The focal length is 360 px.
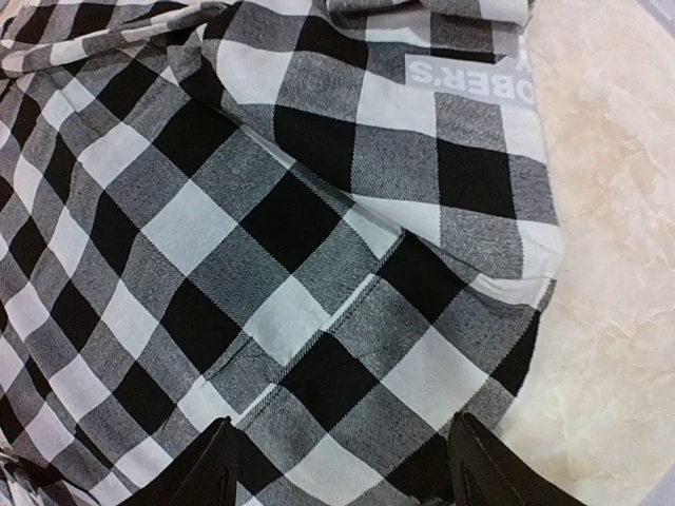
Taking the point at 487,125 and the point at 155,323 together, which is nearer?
the point at 487,125

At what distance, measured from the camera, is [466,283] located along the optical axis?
0.166 meters

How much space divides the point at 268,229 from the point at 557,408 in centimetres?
19.5

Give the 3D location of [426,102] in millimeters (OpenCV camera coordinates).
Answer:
(45, -77, 172)

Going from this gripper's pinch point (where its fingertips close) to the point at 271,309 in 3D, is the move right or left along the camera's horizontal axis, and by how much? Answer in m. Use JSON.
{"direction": "left", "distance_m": 0.037}

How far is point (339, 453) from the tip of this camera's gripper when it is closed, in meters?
0.098

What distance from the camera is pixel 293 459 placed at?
0.175m

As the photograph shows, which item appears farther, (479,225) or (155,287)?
(155,287)

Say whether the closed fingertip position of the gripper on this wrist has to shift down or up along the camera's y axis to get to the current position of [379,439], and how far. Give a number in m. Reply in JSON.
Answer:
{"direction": "down", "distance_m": 0.046}

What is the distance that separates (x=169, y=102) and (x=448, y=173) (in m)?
0.171

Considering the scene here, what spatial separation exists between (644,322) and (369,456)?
0.606ft

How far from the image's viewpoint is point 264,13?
16.5 cm

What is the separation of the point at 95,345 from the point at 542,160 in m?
0.298

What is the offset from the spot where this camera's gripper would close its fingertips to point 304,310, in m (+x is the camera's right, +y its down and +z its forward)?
(-0.019, -0.022, 0.091)

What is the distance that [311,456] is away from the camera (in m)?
0.175

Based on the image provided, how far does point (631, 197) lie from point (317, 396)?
0.711ft

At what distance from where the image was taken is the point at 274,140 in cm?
16.0

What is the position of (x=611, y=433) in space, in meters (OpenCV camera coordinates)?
(0.174, 0.117, 0.164)

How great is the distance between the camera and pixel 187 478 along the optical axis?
61 mm

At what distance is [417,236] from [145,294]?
0.514 feet

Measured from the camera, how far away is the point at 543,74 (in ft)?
0.572

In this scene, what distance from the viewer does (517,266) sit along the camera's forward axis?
5.84 inches

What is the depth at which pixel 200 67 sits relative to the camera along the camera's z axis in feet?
0.565

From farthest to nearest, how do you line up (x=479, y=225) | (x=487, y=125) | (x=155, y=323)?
(x=155, y=323) > (x=487, y=125) > (x=479, y=225)

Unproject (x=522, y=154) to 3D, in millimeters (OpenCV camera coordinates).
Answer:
(95, -50, 165)

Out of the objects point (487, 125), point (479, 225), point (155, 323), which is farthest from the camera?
point (155, 323)

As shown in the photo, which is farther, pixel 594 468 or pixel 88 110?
pixel 88 110
